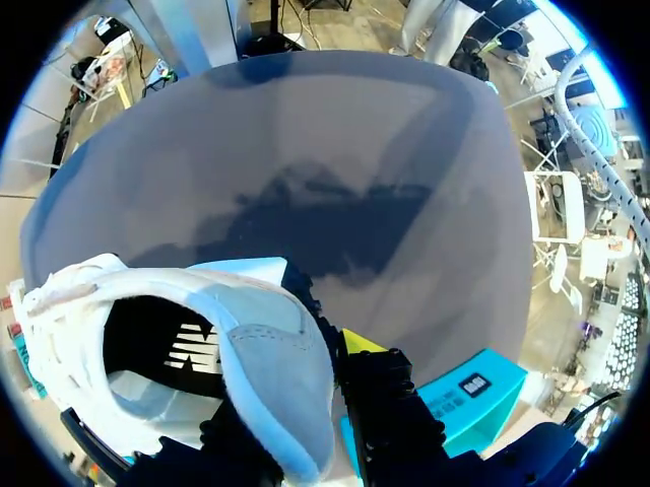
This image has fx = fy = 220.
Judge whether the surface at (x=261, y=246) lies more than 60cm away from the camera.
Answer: No
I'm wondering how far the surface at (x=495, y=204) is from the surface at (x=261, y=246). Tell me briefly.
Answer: 43.9cm or so.
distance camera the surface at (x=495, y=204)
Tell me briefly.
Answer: 32.6cm from the camera.
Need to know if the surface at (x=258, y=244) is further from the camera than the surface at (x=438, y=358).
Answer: No
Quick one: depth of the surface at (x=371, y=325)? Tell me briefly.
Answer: It's 29.5cm away.
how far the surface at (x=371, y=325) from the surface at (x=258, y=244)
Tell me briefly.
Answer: Straight line: 19.5cm.
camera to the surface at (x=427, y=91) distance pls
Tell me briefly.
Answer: Depth: 28.5cm.
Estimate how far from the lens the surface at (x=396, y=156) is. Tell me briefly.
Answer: About 28.3cm from the camera.
